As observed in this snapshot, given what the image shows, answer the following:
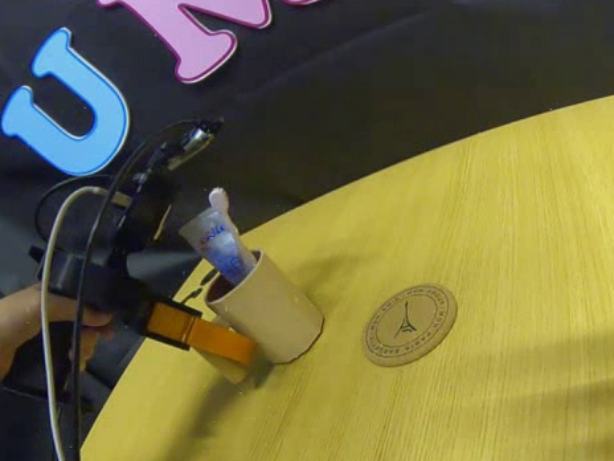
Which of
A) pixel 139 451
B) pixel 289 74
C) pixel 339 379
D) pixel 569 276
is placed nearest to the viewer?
pixel 569 276

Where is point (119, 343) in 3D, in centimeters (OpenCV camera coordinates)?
(-56.3, 33.5, 112.8)

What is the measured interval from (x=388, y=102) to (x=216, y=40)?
277mm

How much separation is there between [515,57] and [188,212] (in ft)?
2.181

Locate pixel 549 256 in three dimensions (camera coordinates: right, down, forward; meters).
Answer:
(0.195, 0.016, 0.305)

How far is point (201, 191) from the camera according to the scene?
31.78 inches

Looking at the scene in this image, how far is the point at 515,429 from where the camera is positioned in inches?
7.86

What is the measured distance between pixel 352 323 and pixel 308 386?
0.081 metres

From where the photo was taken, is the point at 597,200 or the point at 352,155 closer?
the point at 597,200

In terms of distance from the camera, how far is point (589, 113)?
1.533ft

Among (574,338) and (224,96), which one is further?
(224,96)

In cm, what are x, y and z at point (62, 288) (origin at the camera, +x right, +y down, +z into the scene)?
(-18.3, 3.5, 27.7)

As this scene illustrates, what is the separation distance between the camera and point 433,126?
612mm

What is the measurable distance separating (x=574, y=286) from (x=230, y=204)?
666mm

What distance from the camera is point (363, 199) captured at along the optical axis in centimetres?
65.2

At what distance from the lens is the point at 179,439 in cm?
42.9

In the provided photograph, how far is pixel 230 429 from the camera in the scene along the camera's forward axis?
38.1cm

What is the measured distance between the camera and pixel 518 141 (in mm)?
513

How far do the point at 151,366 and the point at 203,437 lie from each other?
11.94 inches

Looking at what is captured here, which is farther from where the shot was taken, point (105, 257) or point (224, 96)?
point (224, 96)

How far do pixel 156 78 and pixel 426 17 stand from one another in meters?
0.411

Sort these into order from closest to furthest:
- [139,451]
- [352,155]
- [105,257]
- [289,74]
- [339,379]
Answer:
[105,257]
[339,379]
[139,451]
[289,74]
[352,155]

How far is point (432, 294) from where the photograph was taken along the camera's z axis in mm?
361
